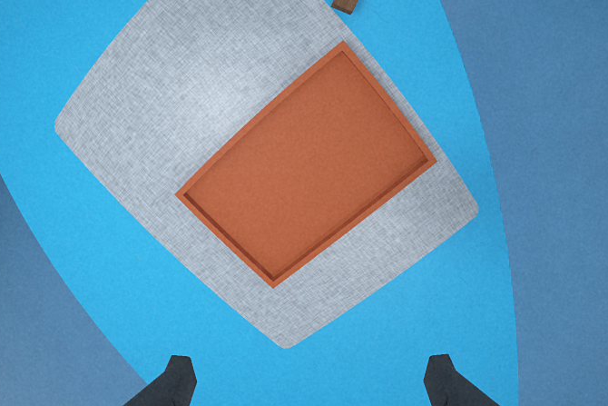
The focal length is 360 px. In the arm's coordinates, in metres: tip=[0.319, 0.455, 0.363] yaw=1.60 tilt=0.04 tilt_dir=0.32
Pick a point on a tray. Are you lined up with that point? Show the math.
Tray: at (307, 167)
Going straight down, the gripper lands at: (306, 172)
Error right in the image ≈ 0.000 m
Error up in the image ≈ 0.006 m
Image right, in the arm's axes = (cos(yaw), sin(yaw)) = (cos(1.60), sin(1.60)) = (-0.029, 1.000)
Image up, in the arm's axes = (-sin(yaw), cos(yaw)) = (-1.000, -0.029)
Move = error right × image right + error up × image up = 0.000 × (-0.029, 1.000) + 0.006 × (-1.000, -0.029) = (-0.006, 0.000) m
Target = tip + move = (0.319, 0.455) + (-0.006, 0.000) = (0.313, 0.455) m
Length of the move = √((-0.006)² + 0.000²) = 0.006 m
Lined up (within 0.02 m)? 0.006 < 0.02, so yes
